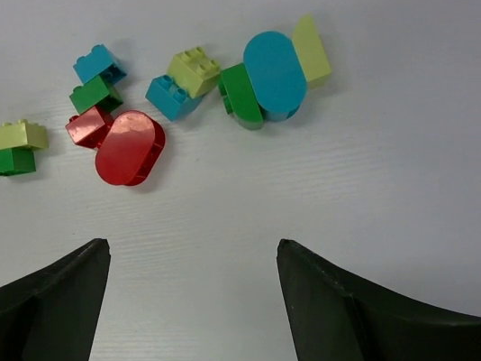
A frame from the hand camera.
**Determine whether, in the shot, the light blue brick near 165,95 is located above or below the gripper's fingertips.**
Above.

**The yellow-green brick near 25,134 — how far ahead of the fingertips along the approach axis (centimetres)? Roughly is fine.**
15 cm.

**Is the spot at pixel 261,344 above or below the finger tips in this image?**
Below.

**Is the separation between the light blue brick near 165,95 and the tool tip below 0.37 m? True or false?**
True.

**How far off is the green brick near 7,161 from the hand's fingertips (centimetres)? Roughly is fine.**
22 cm.

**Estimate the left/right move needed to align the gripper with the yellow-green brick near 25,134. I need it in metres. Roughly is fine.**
Left by 0.14 m.

